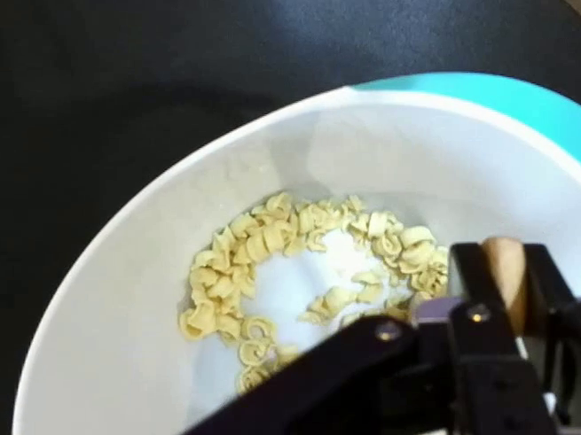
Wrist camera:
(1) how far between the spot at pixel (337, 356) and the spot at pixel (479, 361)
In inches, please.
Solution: 1.0 inches.
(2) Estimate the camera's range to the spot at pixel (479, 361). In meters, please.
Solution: 0.102 meters.
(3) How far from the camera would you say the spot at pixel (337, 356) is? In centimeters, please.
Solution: 11.3 centimeters.
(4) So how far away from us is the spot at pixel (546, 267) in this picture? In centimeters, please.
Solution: 14.8 centimeters.
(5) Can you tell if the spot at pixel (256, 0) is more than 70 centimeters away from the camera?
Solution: Nope.
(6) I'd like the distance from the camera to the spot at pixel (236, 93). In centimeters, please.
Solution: 39.8 centimeters.
